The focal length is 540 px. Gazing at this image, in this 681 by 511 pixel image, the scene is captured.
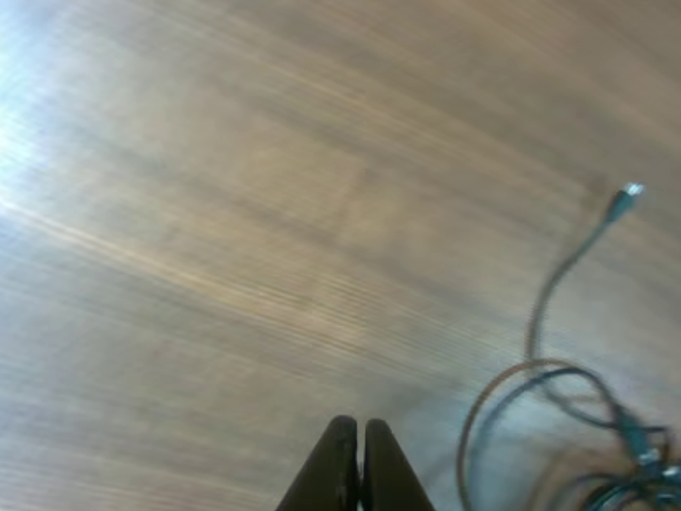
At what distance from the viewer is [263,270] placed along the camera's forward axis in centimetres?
28.0

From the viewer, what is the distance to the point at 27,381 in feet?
0.83

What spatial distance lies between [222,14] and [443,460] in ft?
0.89

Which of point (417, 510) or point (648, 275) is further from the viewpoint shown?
point (648, 275)

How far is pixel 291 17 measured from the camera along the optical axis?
10.98 inches

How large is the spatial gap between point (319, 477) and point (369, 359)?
22.9cm

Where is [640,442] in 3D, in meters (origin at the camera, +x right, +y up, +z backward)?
(0.204, -0.127, -0.352)

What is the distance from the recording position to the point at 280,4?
0.28 metres

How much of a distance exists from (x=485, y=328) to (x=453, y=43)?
16.6 centimetres

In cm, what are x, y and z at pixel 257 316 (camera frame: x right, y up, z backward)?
(-4.3, -3.2, -28.0)

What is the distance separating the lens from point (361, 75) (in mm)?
290

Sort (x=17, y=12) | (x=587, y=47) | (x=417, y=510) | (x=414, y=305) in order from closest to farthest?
(x=417, y=510) → (x=17, y=12) → (x=414, y=305) → (x=587, y=47)

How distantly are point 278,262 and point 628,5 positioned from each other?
0.28m

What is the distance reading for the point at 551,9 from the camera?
321 millimetres

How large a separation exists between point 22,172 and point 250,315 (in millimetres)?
123

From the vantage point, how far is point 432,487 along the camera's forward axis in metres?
0.31

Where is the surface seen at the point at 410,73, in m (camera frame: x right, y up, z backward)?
(0.039, 0.101, -0.298)

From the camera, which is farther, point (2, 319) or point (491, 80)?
point (491, 80)

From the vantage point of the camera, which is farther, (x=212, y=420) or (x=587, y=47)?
(x=587, y=47)

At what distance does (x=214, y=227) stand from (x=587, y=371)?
248 mm

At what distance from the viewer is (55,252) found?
0.833 feet

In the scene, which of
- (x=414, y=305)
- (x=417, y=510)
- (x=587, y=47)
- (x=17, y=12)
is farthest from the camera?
(x=587, y=47)

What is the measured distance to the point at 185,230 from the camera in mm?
269
